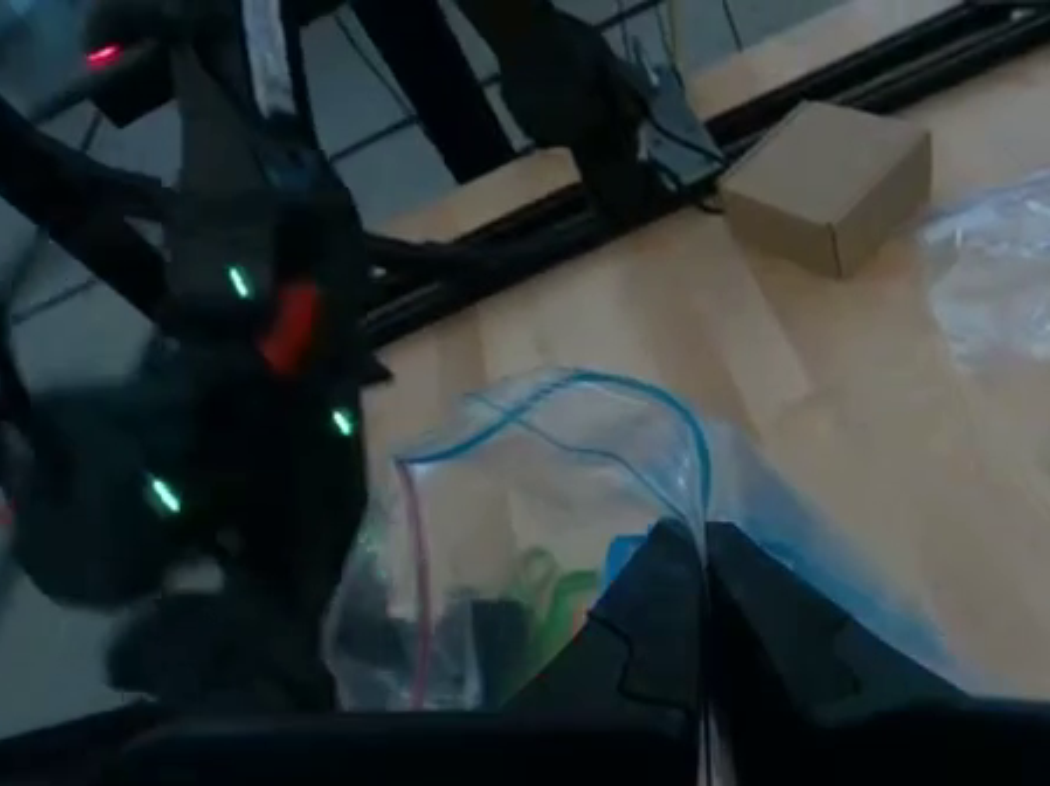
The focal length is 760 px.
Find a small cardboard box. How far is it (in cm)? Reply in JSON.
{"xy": [826, 188], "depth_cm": 50.6}
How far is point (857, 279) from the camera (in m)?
0.516
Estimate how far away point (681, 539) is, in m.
0.096
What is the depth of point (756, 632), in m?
0.071
